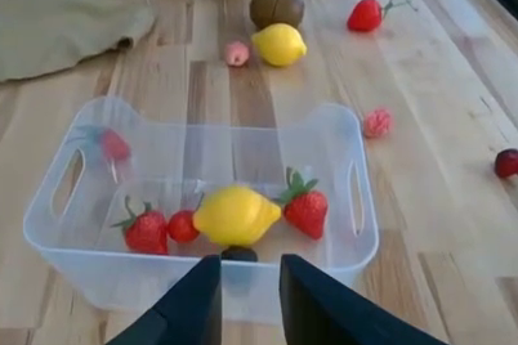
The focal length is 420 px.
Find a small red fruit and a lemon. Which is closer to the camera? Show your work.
Small red fruit: pixel (304, 201), depth ≈ 30.8 cm
Lemon: pixel (278, 40), depth ≈ 45.3 cm
Depths: 30.8 < 45.3
Closer to the camera: small red fruit
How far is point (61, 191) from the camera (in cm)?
35.9
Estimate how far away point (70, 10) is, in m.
0.563
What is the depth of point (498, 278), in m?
0.294
